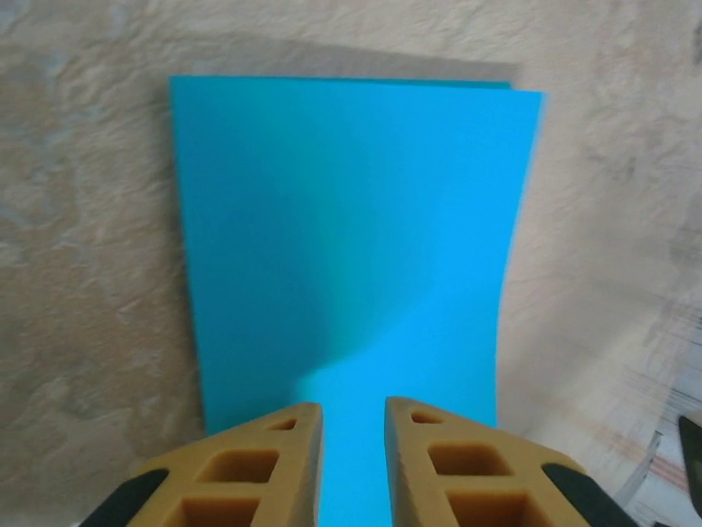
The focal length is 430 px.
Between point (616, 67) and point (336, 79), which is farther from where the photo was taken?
point (616, 67)

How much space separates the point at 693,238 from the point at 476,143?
340mm

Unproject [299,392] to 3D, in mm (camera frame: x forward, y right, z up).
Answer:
(91, -10, -28)

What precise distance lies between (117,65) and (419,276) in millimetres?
70

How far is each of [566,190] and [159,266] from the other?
150mm

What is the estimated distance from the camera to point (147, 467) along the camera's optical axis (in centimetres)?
6.5

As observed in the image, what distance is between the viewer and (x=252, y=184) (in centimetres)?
7.4

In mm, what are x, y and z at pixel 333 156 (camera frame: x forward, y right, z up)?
(80, -2, 19)

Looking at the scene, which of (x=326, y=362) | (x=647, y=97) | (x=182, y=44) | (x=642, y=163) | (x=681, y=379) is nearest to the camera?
(x=182, y=44)

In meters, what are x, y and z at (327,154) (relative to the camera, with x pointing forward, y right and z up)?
(0.079, -0.004, 0.020)

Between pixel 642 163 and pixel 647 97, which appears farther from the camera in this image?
pixel 642 163

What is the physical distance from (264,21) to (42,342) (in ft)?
0.205

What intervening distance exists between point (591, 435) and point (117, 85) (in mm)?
376

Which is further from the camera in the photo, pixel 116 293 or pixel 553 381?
pixel 553 381

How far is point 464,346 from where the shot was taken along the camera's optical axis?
124mm

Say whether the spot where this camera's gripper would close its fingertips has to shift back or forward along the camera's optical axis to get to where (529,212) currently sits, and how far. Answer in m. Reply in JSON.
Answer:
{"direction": "forward", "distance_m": 0.056}

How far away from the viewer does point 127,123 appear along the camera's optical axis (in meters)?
0.063

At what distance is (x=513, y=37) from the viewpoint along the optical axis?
0.375 feet

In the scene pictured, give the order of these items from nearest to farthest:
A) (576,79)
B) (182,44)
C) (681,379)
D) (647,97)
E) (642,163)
(182,44) < (576,79) < (647,97) < (642,163) < (681,379)

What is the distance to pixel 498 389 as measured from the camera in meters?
0.182

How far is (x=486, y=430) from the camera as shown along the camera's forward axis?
7.4 cm

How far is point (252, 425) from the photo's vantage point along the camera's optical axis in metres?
0.079

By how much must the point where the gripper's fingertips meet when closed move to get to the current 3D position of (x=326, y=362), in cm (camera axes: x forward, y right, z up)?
(-0.2, -0.5, 1.2)

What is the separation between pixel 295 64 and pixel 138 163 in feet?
0.107

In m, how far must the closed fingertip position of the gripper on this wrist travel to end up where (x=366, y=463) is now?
0.036

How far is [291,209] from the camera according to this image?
0.256 ft

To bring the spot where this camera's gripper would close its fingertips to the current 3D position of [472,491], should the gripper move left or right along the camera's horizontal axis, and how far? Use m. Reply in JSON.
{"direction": "right", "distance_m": 0.016}
